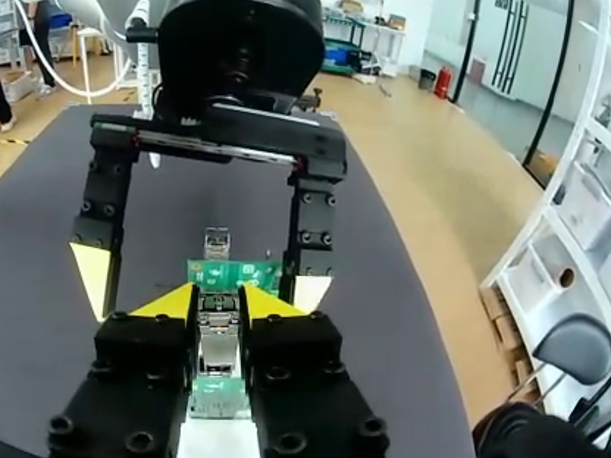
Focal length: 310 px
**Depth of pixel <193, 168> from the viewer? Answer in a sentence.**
The range from the camera to pixel <193, 168> is 47.9 centimetres.

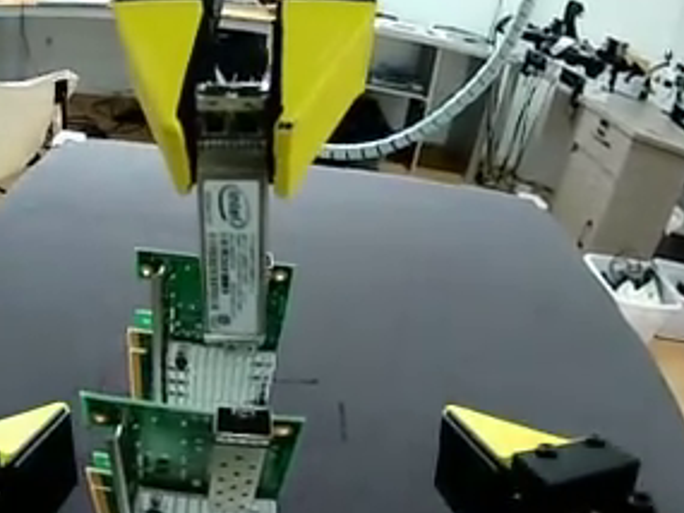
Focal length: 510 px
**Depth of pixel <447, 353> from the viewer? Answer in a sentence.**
The range from the camera to pixel <447, 353> is 40.7 centimetres.

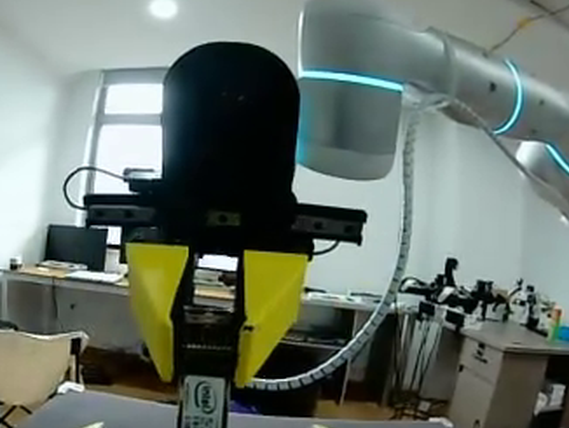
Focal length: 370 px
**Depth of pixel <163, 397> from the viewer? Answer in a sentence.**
The range from the camera to pixel <163, 397> is 211.8 centimetres.

